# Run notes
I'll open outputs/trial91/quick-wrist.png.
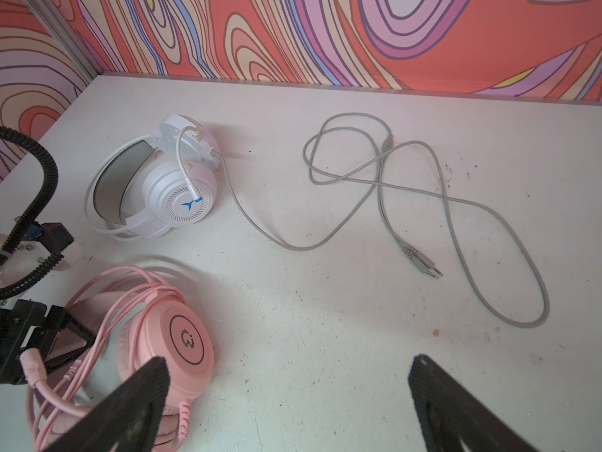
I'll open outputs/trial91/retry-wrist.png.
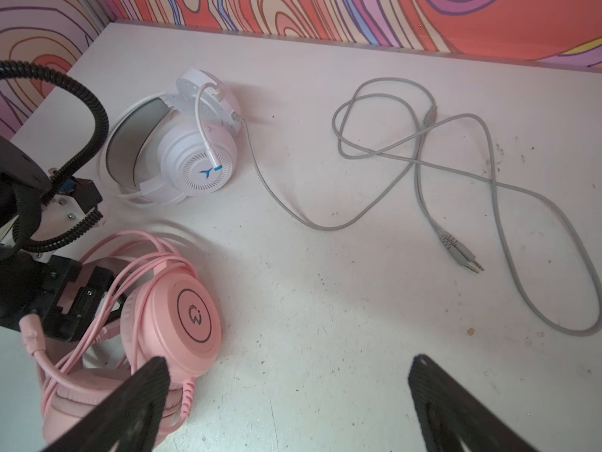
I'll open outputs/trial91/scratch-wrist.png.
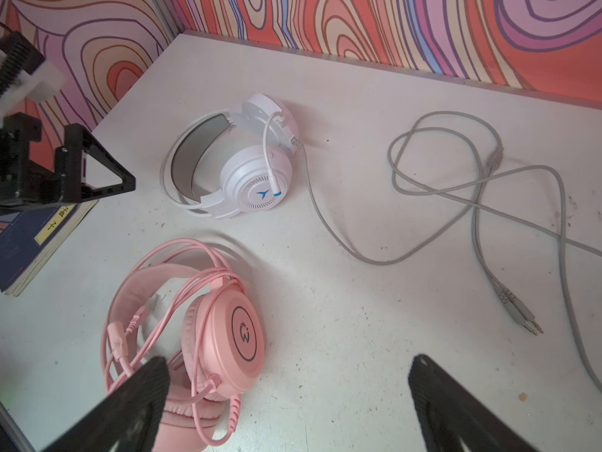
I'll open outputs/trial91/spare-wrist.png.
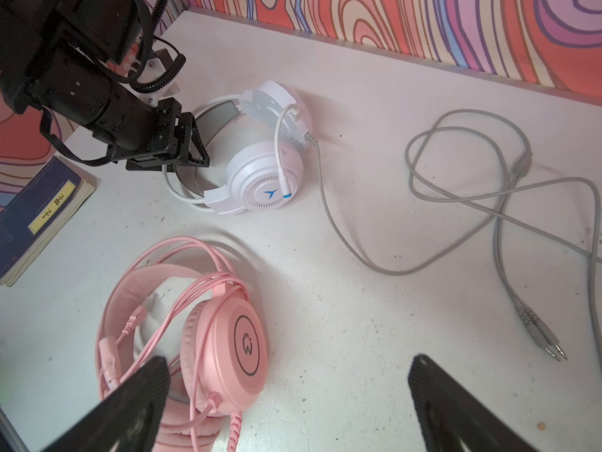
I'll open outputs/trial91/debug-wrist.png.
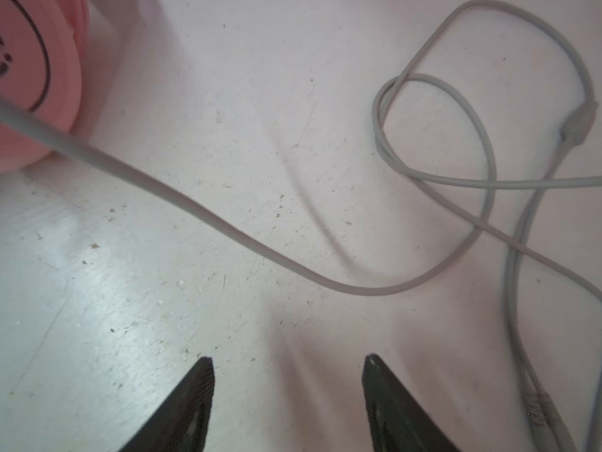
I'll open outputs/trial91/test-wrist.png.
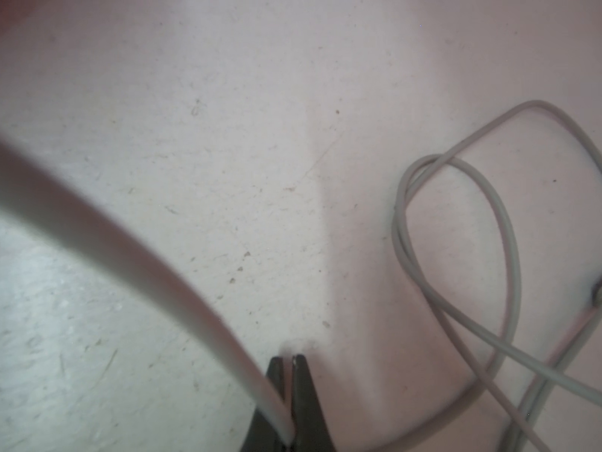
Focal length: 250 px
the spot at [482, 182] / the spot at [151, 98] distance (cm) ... 17.3
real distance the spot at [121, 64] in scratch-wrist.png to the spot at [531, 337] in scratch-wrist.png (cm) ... 87.5
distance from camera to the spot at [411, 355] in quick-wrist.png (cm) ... 28.3
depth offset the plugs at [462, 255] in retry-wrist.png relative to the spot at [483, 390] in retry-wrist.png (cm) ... 4.4
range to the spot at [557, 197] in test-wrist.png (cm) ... 16.3
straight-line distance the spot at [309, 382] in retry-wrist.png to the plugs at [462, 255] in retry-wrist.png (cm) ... 21.1
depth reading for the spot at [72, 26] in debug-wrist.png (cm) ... 13.2
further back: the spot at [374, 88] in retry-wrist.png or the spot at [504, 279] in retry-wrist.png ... spot at [374, 88] in retry-wrist.png
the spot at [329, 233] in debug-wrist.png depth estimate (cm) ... 15.3
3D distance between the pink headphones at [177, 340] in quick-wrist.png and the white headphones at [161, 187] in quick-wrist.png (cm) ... 17.1
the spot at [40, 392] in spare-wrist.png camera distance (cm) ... 30.8
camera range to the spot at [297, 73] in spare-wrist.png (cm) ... 45.4
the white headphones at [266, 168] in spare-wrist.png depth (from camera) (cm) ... 27.6
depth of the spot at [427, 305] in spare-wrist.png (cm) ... 29.1
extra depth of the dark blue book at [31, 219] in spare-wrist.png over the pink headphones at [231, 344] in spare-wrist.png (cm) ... 17.8
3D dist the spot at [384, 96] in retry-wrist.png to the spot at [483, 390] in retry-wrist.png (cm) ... 36.6
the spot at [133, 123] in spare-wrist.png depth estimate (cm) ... 26.9
